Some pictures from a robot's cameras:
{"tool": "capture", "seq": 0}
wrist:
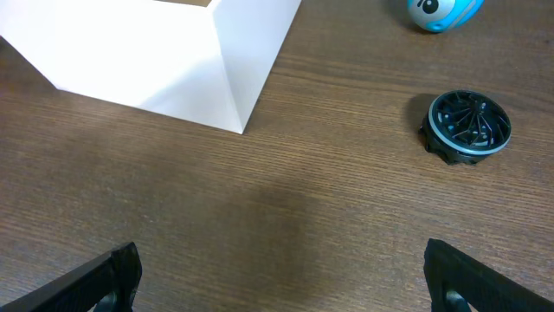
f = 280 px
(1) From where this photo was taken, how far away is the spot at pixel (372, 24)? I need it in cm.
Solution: 27.8 cm.
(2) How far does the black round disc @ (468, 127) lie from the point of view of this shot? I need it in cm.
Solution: 18.7 cm.
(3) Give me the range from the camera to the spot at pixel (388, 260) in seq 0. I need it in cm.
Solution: 17.1 cm.
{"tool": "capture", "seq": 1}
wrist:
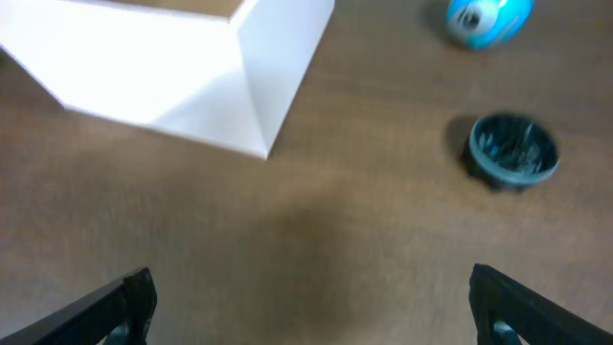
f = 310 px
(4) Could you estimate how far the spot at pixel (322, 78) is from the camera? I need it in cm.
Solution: 26.3 cm.
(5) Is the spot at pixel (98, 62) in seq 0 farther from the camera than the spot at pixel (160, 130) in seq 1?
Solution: Nope.
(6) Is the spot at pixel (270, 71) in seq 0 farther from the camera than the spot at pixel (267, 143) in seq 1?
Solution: Yep.
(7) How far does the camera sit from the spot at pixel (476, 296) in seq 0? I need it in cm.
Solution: 7.0 cm.
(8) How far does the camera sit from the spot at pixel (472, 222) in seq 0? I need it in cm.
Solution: 17.9 cm.
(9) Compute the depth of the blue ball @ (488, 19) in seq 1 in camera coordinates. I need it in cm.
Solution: 23.3 cm.
